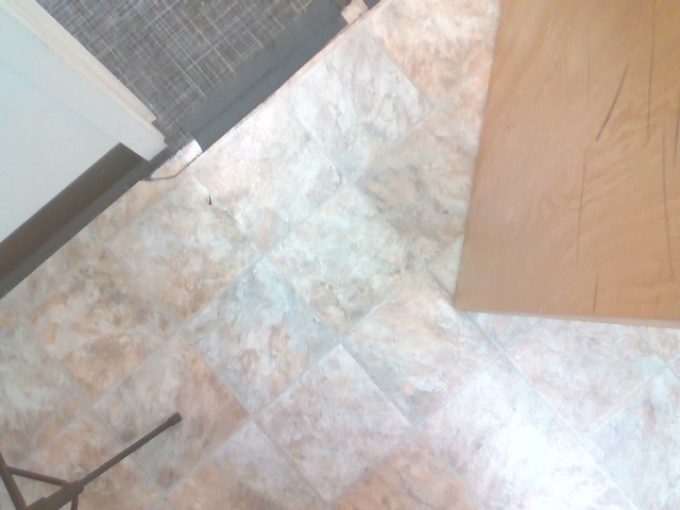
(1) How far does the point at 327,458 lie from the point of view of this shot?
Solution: 103.9cm.
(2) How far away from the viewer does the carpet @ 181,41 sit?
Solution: 106.1cm.
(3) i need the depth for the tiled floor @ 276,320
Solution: 104.8cm.
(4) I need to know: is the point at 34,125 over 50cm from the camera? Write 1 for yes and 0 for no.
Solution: 1
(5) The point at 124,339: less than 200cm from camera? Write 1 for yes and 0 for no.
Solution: 1
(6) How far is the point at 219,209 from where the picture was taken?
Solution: 105.5cm.
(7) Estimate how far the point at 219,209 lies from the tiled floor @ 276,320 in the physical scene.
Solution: 20.4cm.
